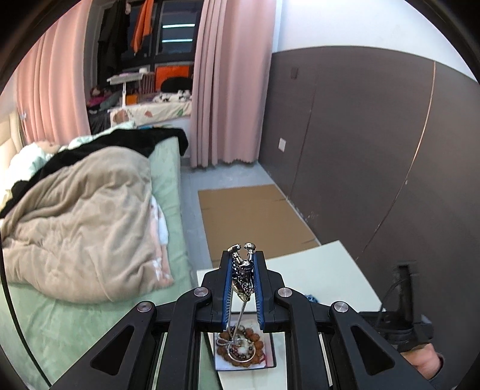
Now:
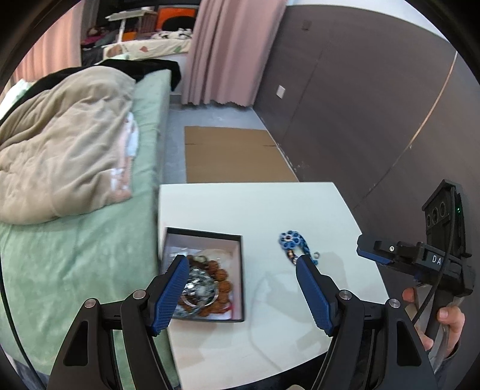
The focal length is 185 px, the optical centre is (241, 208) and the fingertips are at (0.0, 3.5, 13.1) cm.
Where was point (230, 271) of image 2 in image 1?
[261, 333]
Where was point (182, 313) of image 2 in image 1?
[230, 367]
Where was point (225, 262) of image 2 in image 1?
[257, 327]
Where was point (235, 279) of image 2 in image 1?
[266, 339]
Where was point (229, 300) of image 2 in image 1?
[263, 353]
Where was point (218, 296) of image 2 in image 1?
[256, 352]
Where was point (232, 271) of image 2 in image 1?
[262, 333]
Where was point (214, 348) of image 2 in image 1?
[254, 387]
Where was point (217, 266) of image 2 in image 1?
[252, 331]
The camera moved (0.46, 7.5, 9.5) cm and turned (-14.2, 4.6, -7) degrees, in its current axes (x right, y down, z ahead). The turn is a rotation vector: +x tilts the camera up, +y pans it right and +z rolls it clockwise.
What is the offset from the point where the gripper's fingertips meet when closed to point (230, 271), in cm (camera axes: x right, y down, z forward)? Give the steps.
Same point in image 1: (261, 333)
Lens distortion: too large to triangulate
Depth by eye ≈ 25.9 cm
Right of the camera ≈ -1.6 cm
Down from the camera ≈ 9.2 cm
From the fingertips = (right, down, depth) - fingertips = (-1.6, 9.2, 25.9) - (0.0, 3.5, 13.1) = (-1.6, 5.7, 12.8) cm
If I closed now, would that point be between the fingertips? no
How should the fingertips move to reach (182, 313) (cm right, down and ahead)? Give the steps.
Same point in image 1: (230, 367)
Lens distortion: large, but it mostly cancels out here
Without the rotation = (230, 367) rotated by (14.2, -4.6, 7) degrees = (204, 299)
Parallax in x = 204 - 182 = 22 px
Pixels from centre = 204 - 241 = -37 px
Depth = (focal length * move right - pixels from centre * move ahead) / parallax = (185 * 0.46 - (-37) * 9.5) / 22 = (85.1 - (-351.5)) / 22 = 436.6 / 22 = 19.8 cm
Right of the camera ≈ -7.4 cm
Down from the camera ≈ 13.3 cm
From the fingertips = (right, down, depth) - fingertips = (-7.4, 13.3, 19.8) - (0.0, 3.5, 13.1) = (-7.4, 9.8, 6.7) cm
If I closed now, would that point be between the fingertips? no
